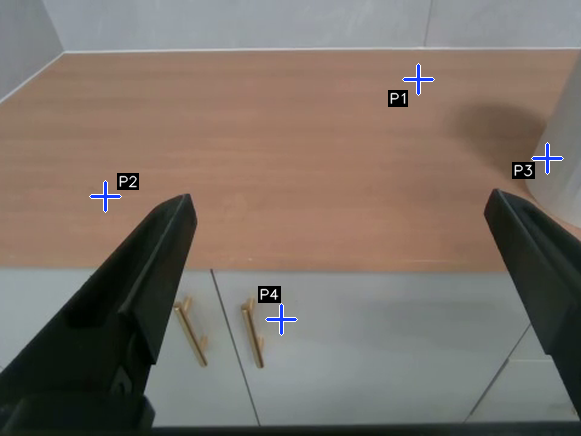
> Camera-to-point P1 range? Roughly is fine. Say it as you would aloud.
seven hundred forty millimetres
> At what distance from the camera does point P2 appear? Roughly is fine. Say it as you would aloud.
five hundred eleven millimetres
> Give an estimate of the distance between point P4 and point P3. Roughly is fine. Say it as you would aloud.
three hundred seventy-five millimetres
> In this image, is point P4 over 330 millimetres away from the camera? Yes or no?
yes
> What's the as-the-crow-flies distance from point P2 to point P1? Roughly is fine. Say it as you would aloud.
five hundred eighty millimetres
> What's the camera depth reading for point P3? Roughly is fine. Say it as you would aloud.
four hundred thirty-nine millimetres
